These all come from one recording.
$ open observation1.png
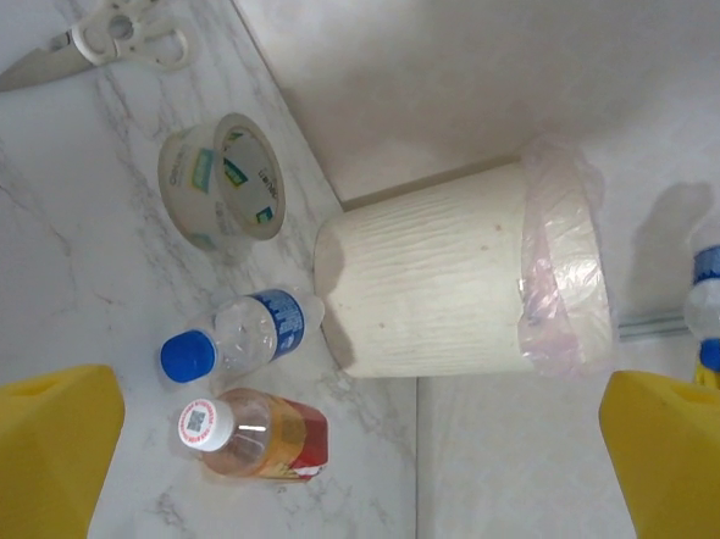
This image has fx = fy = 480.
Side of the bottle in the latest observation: left.
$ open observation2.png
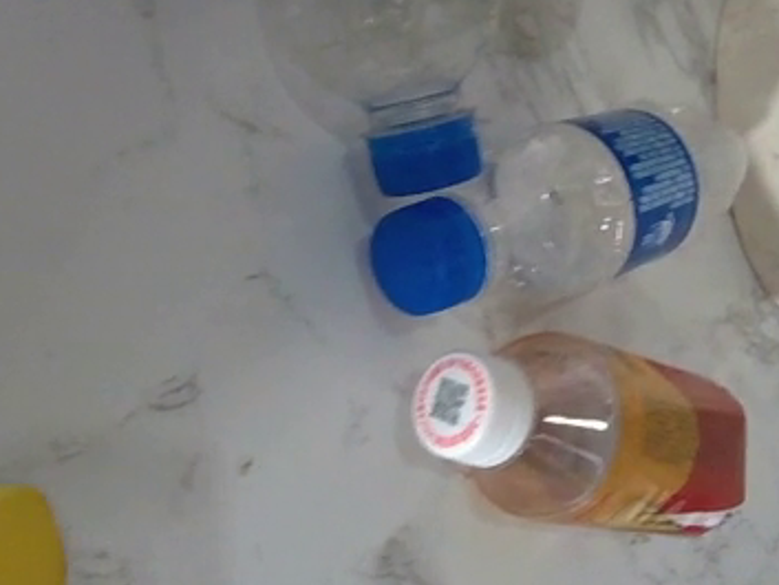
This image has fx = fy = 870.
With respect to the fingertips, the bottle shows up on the right side of the frame.
